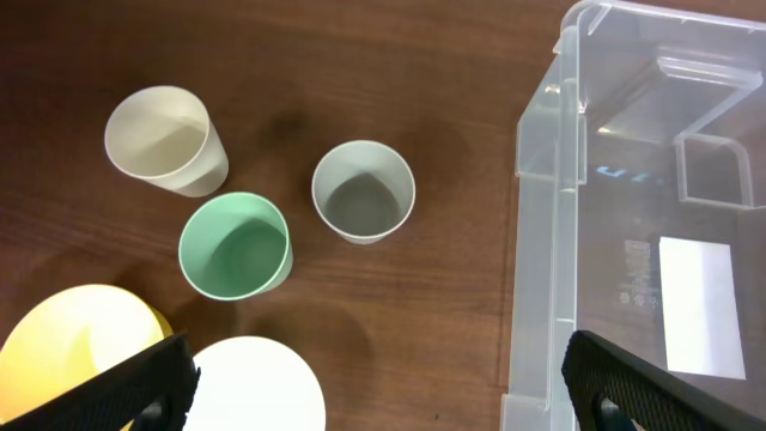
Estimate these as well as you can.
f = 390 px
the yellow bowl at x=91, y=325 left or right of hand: left
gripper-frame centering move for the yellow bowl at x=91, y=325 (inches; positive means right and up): -9.8, -6.1
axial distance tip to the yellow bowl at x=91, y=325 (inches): 7.2
